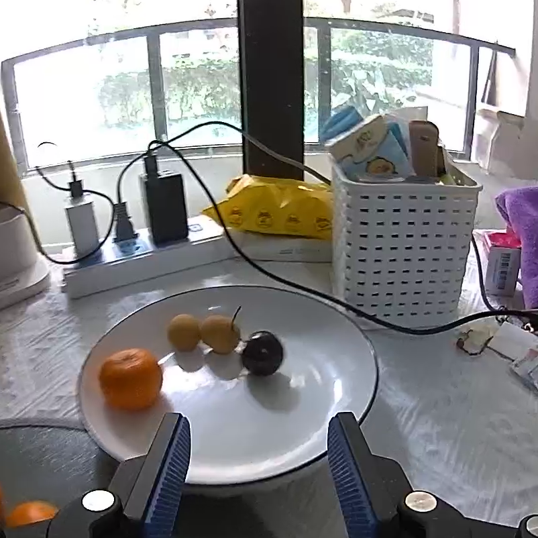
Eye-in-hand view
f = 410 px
As seen in the frame, should the white perforated basket near (401, 251) be carried up or down to reach the dark cherry near (261, 353)?
down
Hey, can you tell me if the dark cherry near (261, 353) is wider than 1 cm? True or false?
true
Keeping the white perforated basket near (401, 251) where it is, which way must the dark cherry near (261, 353) be moved to reach it, right or left?
right
Moving the white plate near (317, 413) toward the white perforated basket near (401, 251): is that a move to the left or to the right in this view?
right
